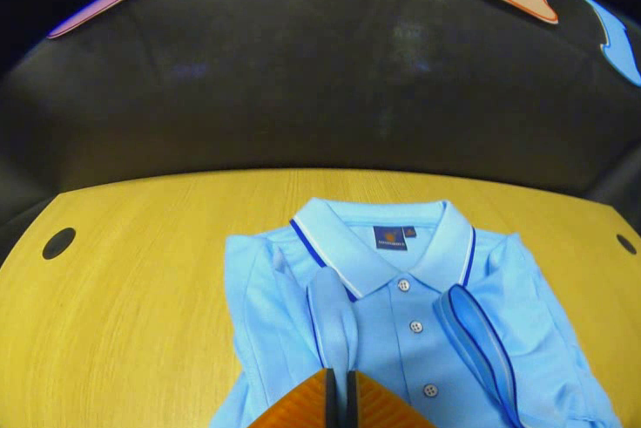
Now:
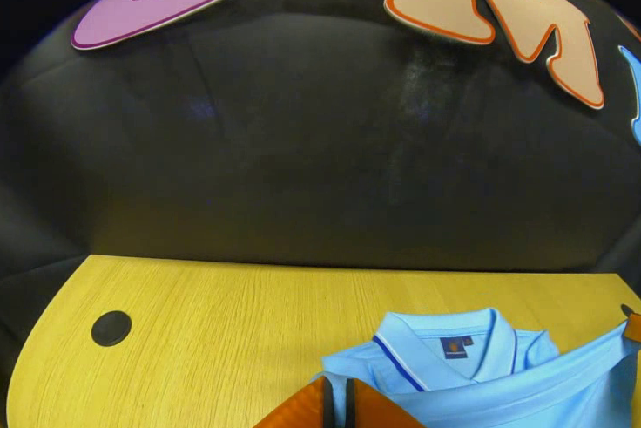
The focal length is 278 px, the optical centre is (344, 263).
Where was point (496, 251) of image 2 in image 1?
[453, 149]
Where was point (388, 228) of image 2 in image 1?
[318, 121]
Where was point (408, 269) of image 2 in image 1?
[353, 170]
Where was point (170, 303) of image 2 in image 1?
[114, 216]
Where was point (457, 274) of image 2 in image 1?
[412, 176]
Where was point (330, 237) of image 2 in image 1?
[258, 135]
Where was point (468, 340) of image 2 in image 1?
[411, 231]
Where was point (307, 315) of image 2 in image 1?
[231, 210]
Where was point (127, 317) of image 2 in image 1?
[73, 231]
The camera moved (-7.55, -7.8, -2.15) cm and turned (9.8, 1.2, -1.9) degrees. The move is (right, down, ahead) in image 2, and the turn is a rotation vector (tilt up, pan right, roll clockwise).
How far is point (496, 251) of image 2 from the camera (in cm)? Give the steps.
Match in image 1: (453, 149)
Lens distortion: too large to triangulate
Depth ≈ 32.9 cm
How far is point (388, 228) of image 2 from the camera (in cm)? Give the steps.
Match in image 1: (318, 121)
Lens distortion: too large to triangulate
Depth ≈ 29.5 cm
